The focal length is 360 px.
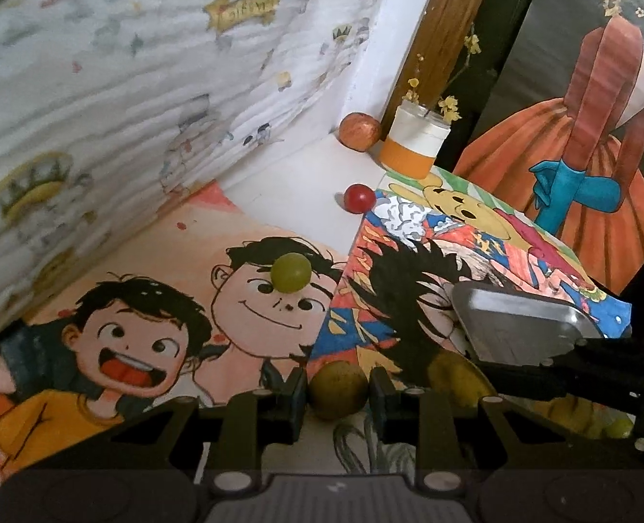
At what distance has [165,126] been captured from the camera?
0.16 meters

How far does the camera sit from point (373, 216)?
36.2 centimetres

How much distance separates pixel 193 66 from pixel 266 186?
0.629ft

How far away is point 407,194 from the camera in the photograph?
46.0 cm

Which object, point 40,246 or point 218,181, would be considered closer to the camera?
point 40,246

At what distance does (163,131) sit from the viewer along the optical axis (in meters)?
0.16

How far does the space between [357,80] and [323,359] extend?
0.52 m

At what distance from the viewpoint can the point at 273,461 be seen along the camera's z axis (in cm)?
13.5

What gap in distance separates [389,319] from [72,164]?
0.689 ft

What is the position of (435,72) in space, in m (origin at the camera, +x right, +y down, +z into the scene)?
(0.179, -0.312, 0.505)

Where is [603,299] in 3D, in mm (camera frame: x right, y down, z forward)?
(355, 40, 348)

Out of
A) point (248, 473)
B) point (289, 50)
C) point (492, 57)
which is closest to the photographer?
point (248, 473)

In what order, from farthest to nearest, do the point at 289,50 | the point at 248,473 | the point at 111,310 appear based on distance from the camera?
the point at 289,50, the point at 111,310, the point at 248,473

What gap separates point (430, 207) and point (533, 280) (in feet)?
0.55

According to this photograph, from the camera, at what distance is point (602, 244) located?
2.317ft

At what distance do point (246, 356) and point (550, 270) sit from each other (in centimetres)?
35.7

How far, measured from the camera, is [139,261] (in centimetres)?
20.0

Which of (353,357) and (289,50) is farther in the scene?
(289,50)

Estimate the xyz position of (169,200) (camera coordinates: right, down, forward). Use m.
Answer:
(-0.096, -0.040, 0.210)

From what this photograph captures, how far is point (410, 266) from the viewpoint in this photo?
311 mm

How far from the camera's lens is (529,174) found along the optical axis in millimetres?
714

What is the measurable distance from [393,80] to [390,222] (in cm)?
32.4

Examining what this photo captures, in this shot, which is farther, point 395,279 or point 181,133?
point 395,279
